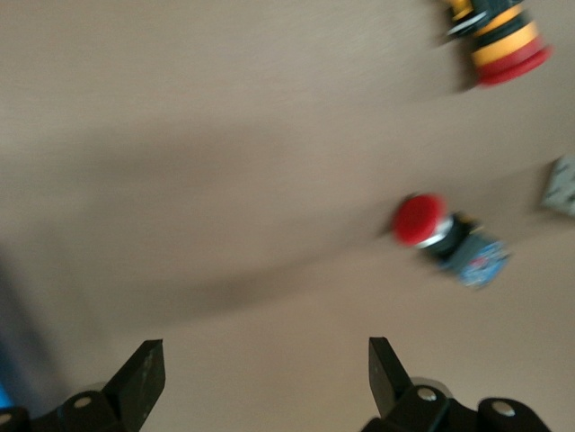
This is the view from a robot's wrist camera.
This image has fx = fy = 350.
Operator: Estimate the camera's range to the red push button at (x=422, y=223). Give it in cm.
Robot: 22.7 centimetres
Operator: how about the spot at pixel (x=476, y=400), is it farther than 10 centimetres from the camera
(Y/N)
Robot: Y
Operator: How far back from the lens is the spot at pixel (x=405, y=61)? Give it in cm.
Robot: 22.1 centimetres
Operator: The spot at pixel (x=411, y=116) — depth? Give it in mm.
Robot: 232 millimetres
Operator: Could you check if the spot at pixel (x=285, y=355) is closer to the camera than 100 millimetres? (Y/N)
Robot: N
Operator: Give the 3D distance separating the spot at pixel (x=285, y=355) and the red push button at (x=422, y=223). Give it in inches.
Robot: 5.9 inches
